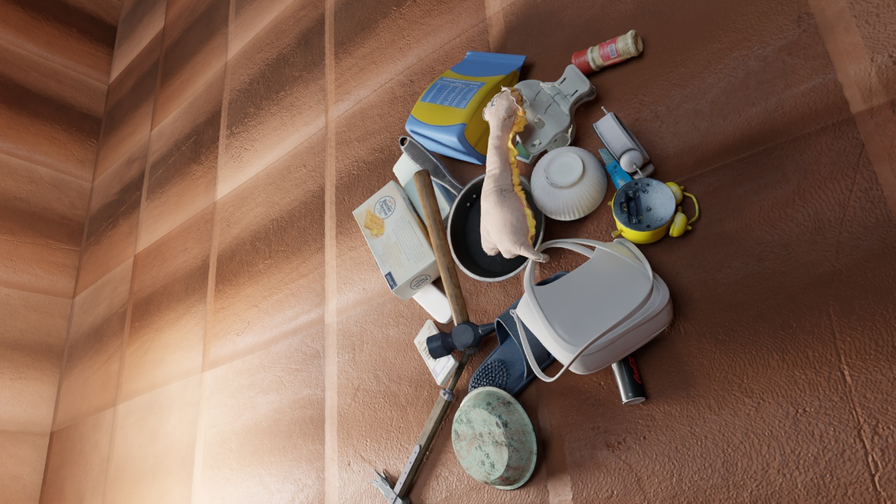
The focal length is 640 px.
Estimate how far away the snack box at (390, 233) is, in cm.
119.5
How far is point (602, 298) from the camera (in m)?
0.844
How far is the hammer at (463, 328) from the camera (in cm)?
107.4
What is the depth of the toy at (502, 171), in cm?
97.8
